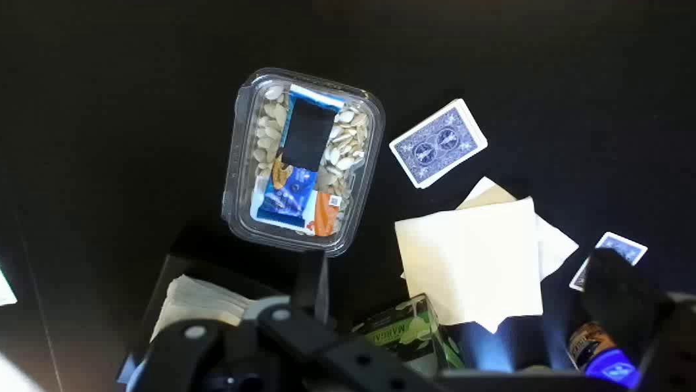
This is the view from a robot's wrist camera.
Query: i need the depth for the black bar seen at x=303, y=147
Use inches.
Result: About 18.6 in.
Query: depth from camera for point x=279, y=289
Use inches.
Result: It's about 24.1 in away.
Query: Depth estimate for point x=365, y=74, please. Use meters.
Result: 0.520 m.
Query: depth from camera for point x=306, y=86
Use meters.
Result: That's 0.454 m.
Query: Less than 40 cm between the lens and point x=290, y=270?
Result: no
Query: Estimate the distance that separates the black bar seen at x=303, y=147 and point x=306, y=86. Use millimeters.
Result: About 57 mm, straight-line.
